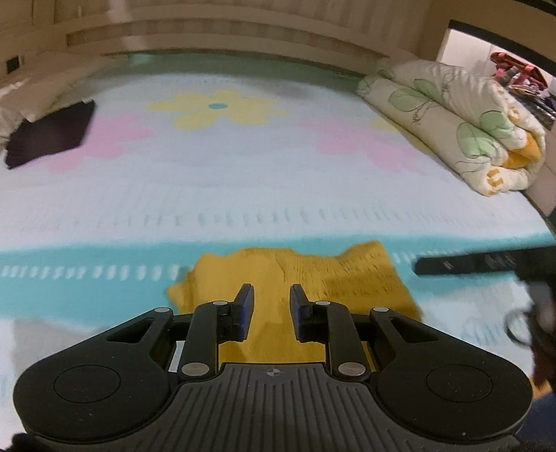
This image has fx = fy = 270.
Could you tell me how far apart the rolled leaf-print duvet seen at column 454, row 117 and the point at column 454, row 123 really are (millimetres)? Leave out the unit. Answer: 24
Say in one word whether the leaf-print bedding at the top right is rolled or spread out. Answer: Rolled
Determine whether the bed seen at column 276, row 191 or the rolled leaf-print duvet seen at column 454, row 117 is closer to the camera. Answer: bed
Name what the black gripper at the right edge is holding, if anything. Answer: Nothing
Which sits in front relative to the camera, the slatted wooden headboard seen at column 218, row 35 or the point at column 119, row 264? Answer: point at column 119, row 264
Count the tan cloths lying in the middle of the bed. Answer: One
